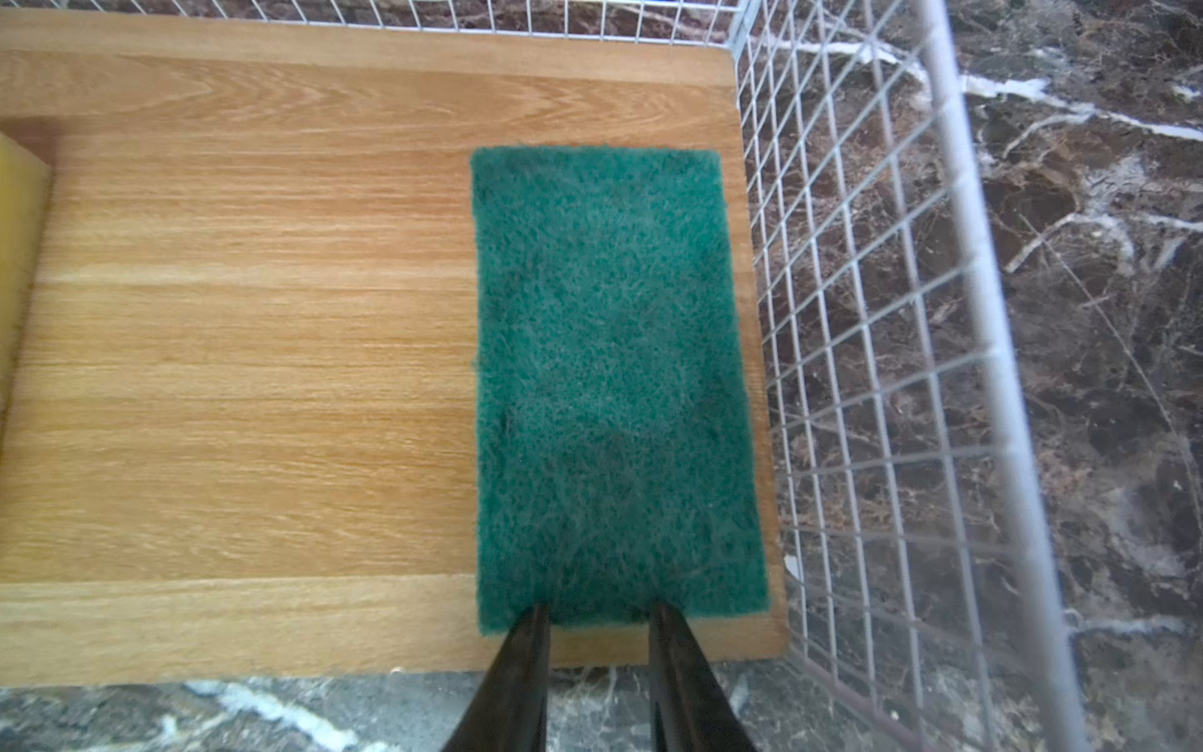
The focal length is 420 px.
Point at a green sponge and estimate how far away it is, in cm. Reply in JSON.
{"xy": [620, 521], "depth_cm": 10.0}
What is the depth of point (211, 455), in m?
0.116
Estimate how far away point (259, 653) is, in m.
0.107
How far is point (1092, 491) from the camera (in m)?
0.145
